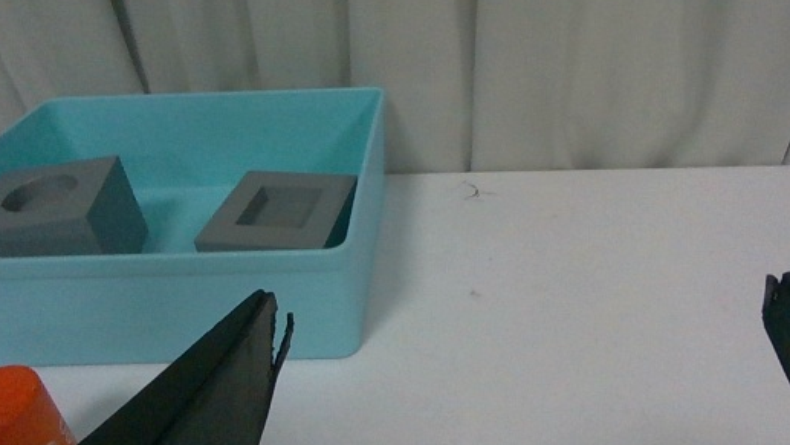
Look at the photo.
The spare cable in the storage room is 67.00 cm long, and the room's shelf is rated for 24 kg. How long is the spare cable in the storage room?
The spare cable is 67.00 cm long.

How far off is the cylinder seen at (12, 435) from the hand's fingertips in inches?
The cylinder seen at (12, 435) lies roughly 12.4 inches from the fingertips.

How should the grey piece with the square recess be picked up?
Grip it by two opposite outer sides and lift it straight up.

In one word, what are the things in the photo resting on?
Table

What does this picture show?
A teal bin holding two grey blocks with recesses stands on a white surface in front of a pale curtain, with an orange object partly in view at the lower left and dark gripper fingers at the edges.

